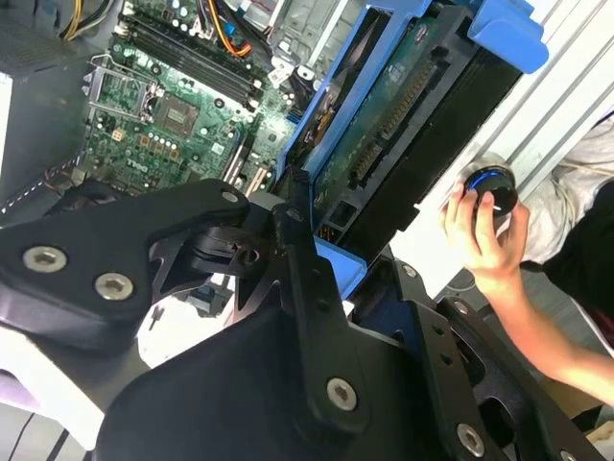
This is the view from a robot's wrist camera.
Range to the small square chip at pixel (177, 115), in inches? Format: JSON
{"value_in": 17.3}

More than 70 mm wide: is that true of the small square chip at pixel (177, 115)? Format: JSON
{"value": false}

